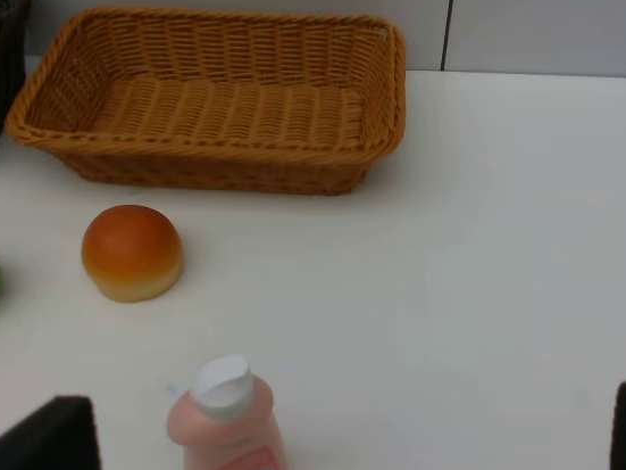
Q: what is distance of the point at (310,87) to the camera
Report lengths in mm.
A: around 656 millimetres
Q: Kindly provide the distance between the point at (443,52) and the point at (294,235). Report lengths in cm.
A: around 26.8 centimetres
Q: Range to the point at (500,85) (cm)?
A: around 66.3 centimetres
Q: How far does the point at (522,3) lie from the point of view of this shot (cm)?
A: around 62.7 centimetres
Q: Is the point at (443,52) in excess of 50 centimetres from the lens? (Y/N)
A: Y
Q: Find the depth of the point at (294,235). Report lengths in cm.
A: around 52.5 centimetres
